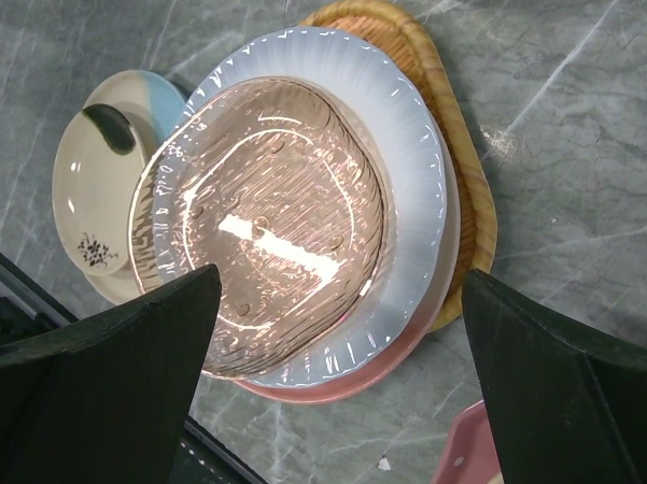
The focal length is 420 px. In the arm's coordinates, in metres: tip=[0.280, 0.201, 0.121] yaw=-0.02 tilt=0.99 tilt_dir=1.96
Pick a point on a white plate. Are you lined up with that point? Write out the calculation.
White plate: at (331, 59)
Going straight down, the gripper lands at: (389, 267)
Gap right in the image ≈ -0.035 m
Gap up in the image ≈ 0.098 m
Image right, in the arm's axes = (cos(yaw), sin(yaw)) = (cos(-0.02), sin(-0.02)) = (1.000, -0.020)
Image up, in the arm's axes = (-sin(yaw), cos(yaw)) = (0.020, 1.000)
Move = gap right * image right + gap up * image up = -0.035 * (1.000, -0.020) + 0.098 * (0.020, 1.000) = (-0.033, 0.099) m
Target = tip + move = (0.280, 0.201) + (-0.033, 0.099) = (0.247, 0.300) m
Distance to move = sqrt((-0.033)^2 + 0.099^2) = 0.104 m
Lined up (within 0.02 m)? 0.104 >= 0.02, so no
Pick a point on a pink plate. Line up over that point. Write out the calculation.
Pink plate: at (469, 463)
Going straight down, the gripper lands at: (389, 267)
Gap right in the image ≈ 0.018 m
Gap up in the image ≈ -0.111 m
Image right, in the arm's axes = (cos(yaw), sin(yaw)) = (cos(-0.02), sin(-0.02)) = (1.000, -0.020)
Image up, in the arm's axes = (-sin(yaw), cos(yaw)) = (0.020, 1.000)
Move = gap right * image right + gap up * image up = 0.018 * (1.000, -0.020) + (-0.111) * (0.020, 1.000) = (0.016, -0.111) m
Target = tip + move = (0.280, 0.201) + (0.016, -0.111) = (0.296, 0.090) m
Distance to move = sqrt(0.016^2 + (-0.111)^2) = 0.112 m
Lined up already (within 0.02 m)? 0.112 >= 0.02, so no
